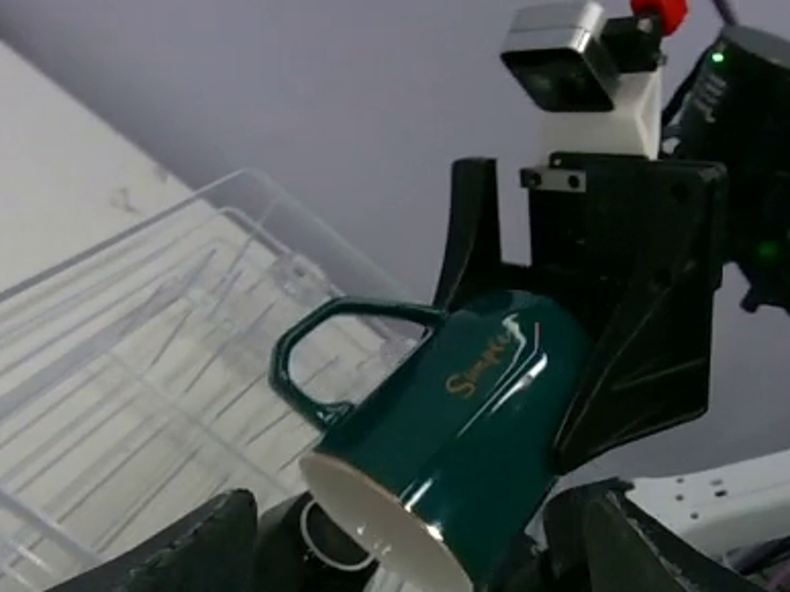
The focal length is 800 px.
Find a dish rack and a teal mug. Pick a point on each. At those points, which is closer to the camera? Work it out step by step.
Dish rack: at (52, 423), depth: about 52.9 cm
Teal mug: at (433, 470), depth: about 26.9 cm
Comparison: 26.9 < 52.9
Closer: teal mug
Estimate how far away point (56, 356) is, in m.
0.566
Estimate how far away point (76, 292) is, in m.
0.620
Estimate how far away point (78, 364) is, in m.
0.572
